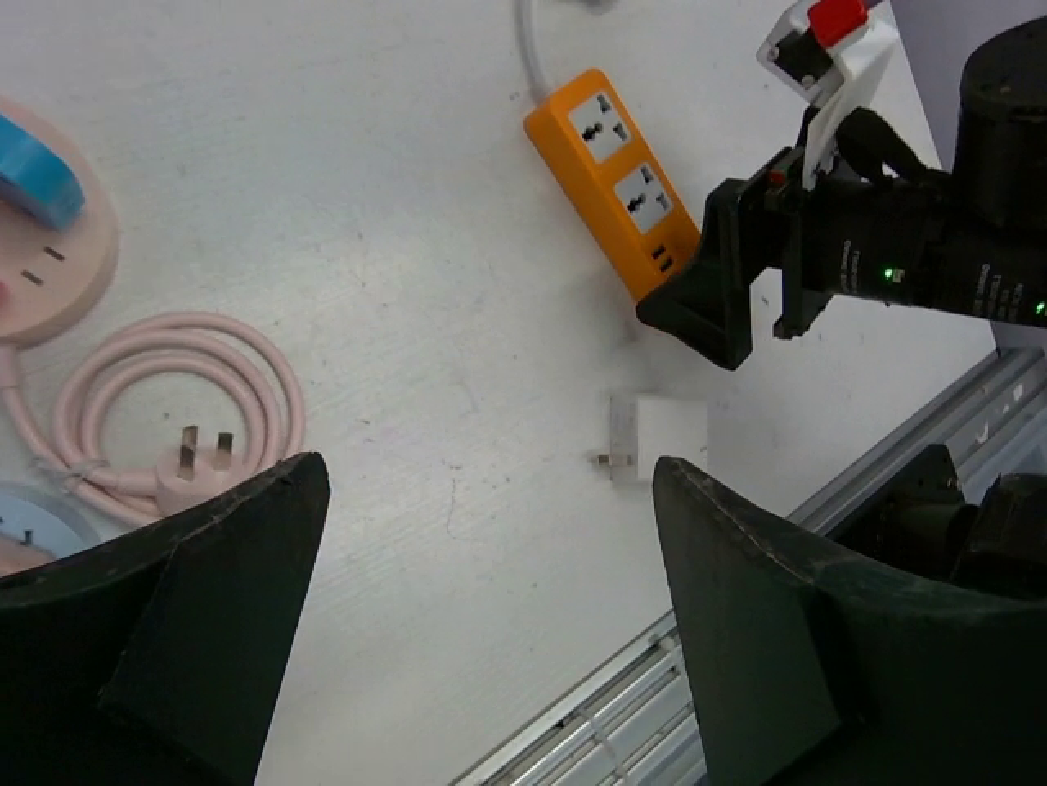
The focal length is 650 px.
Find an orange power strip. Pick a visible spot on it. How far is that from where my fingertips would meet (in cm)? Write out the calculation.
Where the fingertips would meet: at (487, 471), depth ≈ 14.9 cm
Orange power strip: at (583, 130), depth ≈ 37.6 cm
Ahead = object depth − fingertip depth = 37.6 − 14.9 = 22.7 cm
Right of the fingertips ≈ 4.8 cm
Down from the fingertips ≈ -17.4 cm
Straight-line distance = √(ahead² + right² + down²) = √(22.7² + 4.8² + (-17.4)²) = 29.0 cm
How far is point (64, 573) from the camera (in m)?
0.079
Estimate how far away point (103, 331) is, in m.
0.291
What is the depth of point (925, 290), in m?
0.292
